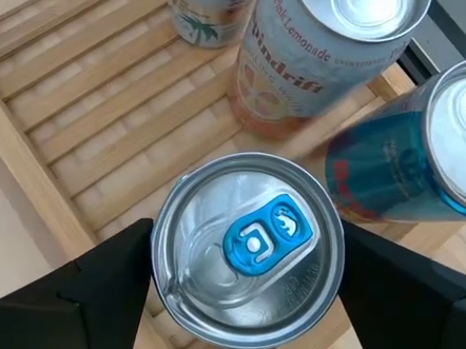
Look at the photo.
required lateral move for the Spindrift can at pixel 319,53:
right
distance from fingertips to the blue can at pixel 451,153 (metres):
0.069
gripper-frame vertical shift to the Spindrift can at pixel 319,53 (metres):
up by 0.052
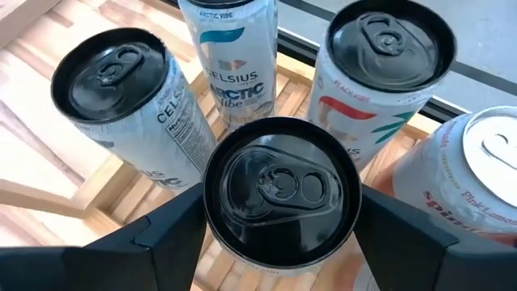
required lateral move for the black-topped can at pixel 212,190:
left
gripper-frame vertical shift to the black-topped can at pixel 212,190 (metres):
up by 0.006
